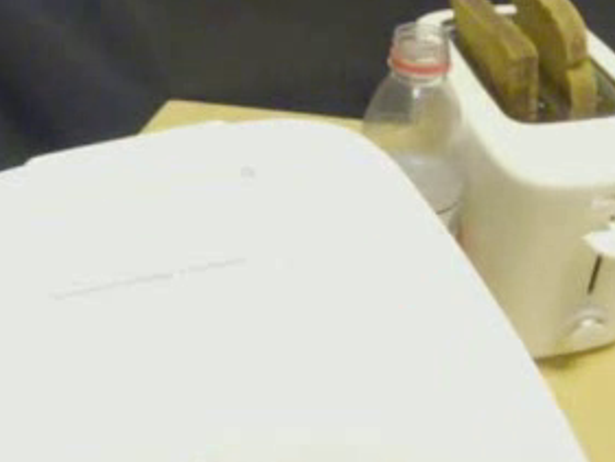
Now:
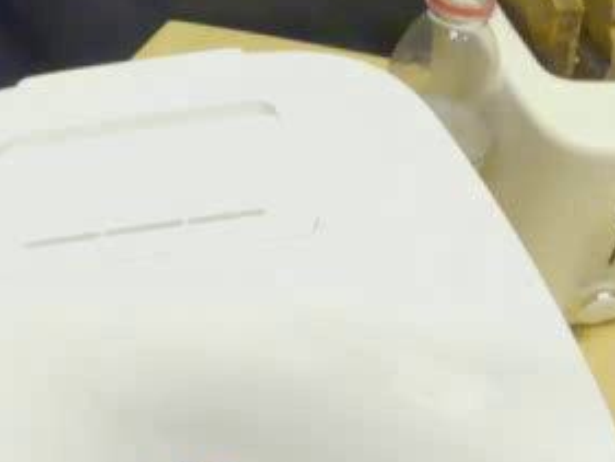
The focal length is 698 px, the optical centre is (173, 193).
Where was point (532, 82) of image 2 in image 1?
[494, 127]
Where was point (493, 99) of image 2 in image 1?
[459, 148]
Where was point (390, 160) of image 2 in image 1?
[355, 207]
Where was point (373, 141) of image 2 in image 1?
[344, 194]
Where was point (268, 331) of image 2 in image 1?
[248, 357]
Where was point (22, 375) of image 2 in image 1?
[38, 404]
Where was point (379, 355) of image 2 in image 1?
[345, 372]
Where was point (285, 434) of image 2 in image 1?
[264, 441]
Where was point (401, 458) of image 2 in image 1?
[366, 456]
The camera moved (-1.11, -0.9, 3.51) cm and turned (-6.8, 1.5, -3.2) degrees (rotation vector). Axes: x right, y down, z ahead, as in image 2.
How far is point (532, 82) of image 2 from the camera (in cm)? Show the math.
In image 1: (494, 127)
Lens distortion: too large to triangulate
Depth by eye ~ 31.8 cm
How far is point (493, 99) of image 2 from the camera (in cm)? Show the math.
In image 1: (459, 148)
Lens distortion: too large to triangulate
Depth by eye ~ 33.2 cm
